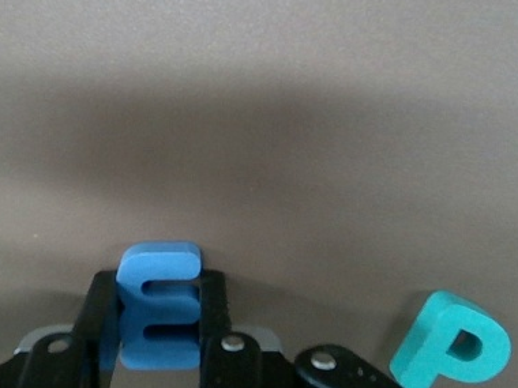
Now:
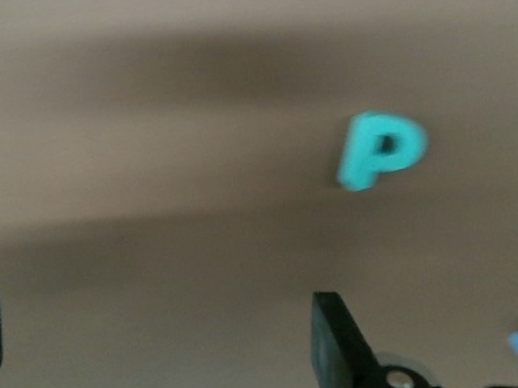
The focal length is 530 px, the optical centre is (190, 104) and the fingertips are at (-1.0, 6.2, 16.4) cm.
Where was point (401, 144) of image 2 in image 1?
[480, 350]
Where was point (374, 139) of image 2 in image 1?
[449, 332]
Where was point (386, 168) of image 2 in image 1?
[454, 375]
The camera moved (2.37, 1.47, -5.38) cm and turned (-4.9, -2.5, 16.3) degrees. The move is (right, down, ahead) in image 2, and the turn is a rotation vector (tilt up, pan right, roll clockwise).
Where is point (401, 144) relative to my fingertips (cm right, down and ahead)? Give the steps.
Match in image 1: (480, 350)
Lens distortion: small
Corrected for the turn = (480, 350) rotated by (4.9, 2.5, -16.3) degrees = (553, 210)
Parallax in x = 553 - 401 = 152 px
Pixels from centre = 553 - 190 = 363 px
Depth = (focal length * move right - pixels from centre * move ahead) / parallax = (530 * 2.37 - 363 * (-5.38)) / 152 = (1256.1 - (-1952.94)) / 152 = 3209.04 / 152 = 21.1 cm
Right of the camera = (x - centre x) * depth / focal length = (401 - 190) * 21.1 / 530 = 8.4 cm
Down from the camera = (y - centre y) * depth / focal length = (144 - 104) * 21.1 / 530 = 1.6 cm
From the fingertips = (right, down, depth) - fingertips = (8.4, 1.6, 21.1) - (-1.0, 6.2, 16.4) = (9.4, -4.6, 4.7) cm
Is that point where the fingertips would close? no
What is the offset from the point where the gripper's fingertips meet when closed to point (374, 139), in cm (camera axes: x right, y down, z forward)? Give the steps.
Match in image 1: (449, 332)
Lens distortion: small
Corrected for the turn = (449, 332) rotated by (4.9, 2.5, -16.3) degrees = (518, 202)
Parallax in x = 518 - 374 = 144 px
Pixels from centre = 518 - 190 = 328 px
Depth = (focal length * move right - pixels from centre * move ahead) / parallax = (530 * 2.37 - 328 * (-5.38)) / 144 = (1256.1 - (-1764.64)) / 144 = 3020.74 / 144 = 21.0 cm
Right of the camera = (x - centre x) * depth / focal length = (374 - 190) * 21.0 / 530 = 7.3 cm
Down from the camera = (y - centre y) * depth / focal length = (139 - 104) * 21.0 / 530 = 1.4 cm
From the fingertips = (right, down, depth) - fingertips = (7.3, 1.4, 21.0) - (-1.0, 6.2, 16.4) = (8.3, -4.8, 4.6) cm
Is that point where the fingertips would close? no
